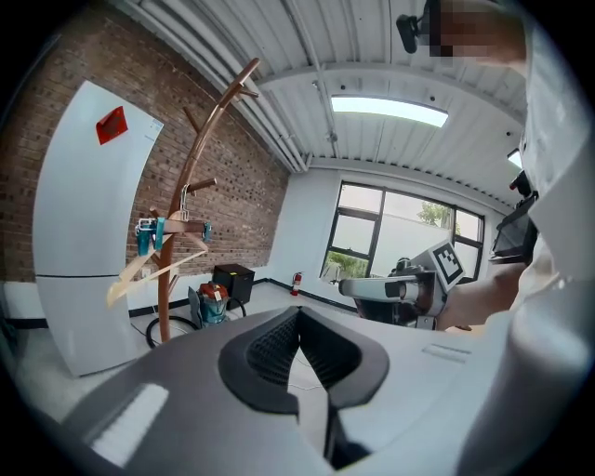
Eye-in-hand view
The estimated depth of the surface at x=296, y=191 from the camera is 3.05m.
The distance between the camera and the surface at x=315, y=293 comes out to 2.74m.
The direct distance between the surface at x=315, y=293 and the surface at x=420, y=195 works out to 3.06m.
